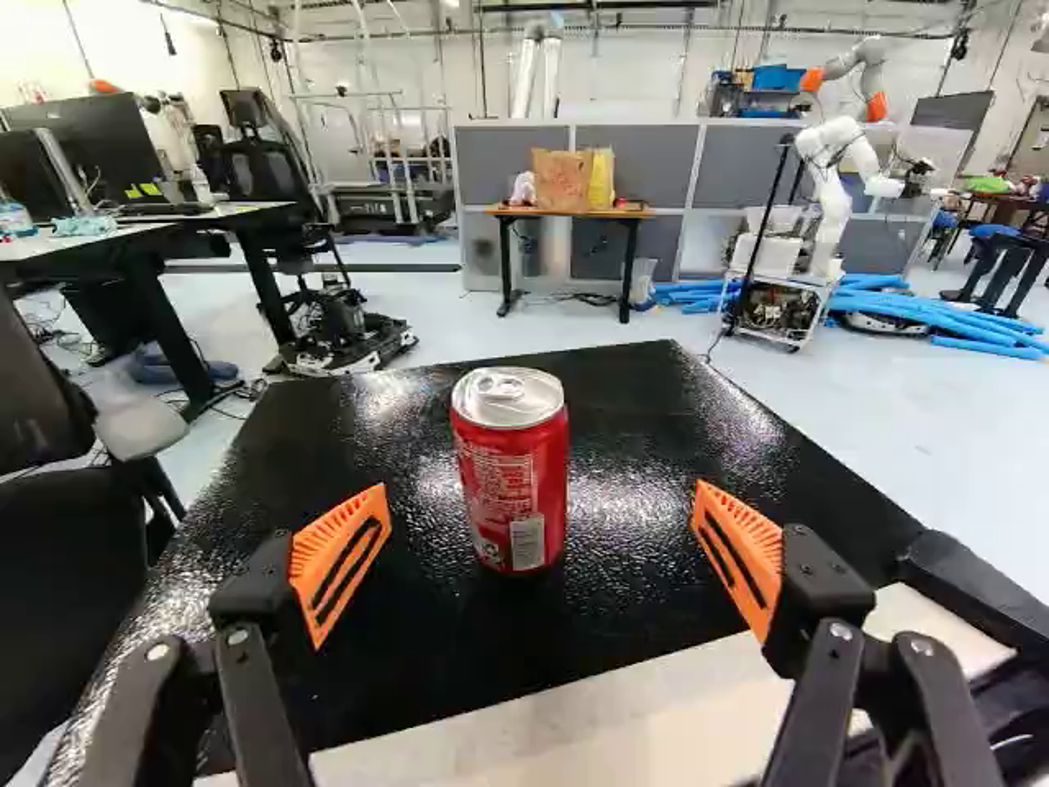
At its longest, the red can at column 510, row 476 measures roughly 11 centimeters.
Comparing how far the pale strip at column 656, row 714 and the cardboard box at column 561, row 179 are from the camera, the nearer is the pale strip.
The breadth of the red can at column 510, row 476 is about 5 centimeters.
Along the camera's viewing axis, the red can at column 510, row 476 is 18 centimeters out.
